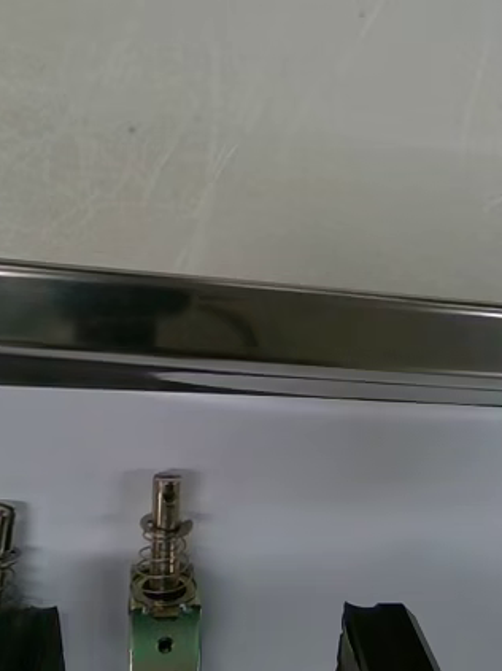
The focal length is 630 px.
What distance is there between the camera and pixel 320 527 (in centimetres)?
13.3

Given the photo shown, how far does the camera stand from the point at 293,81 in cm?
12.1

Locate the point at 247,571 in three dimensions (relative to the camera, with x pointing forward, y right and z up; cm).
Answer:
(13.1, -0.1, -4.9)

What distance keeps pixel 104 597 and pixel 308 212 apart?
8.8 centimetres

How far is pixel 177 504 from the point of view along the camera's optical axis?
0.123 m

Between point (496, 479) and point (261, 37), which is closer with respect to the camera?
point (261, 37)

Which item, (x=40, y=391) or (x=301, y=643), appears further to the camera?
(x=301, y=643)

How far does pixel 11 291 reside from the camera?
89 millimetres

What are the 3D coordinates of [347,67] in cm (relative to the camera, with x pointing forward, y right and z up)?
(12.3, 1.9, 5.2)

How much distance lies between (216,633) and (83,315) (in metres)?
0.079

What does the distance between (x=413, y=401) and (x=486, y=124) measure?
0.059 meters

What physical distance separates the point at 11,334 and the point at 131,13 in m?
0.064

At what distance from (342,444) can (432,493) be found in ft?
0.080

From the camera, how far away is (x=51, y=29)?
11.0 cm

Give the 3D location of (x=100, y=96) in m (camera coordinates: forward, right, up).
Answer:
(0.113, -0.028, 0.044)

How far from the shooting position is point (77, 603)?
0.124 meters

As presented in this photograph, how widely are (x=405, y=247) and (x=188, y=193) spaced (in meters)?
0.046

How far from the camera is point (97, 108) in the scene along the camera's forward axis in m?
0.113

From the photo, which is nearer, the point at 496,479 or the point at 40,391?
the point at 40,391

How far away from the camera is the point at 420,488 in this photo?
137 millimetres

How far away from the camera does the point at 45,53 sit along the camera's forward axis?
0.361ft
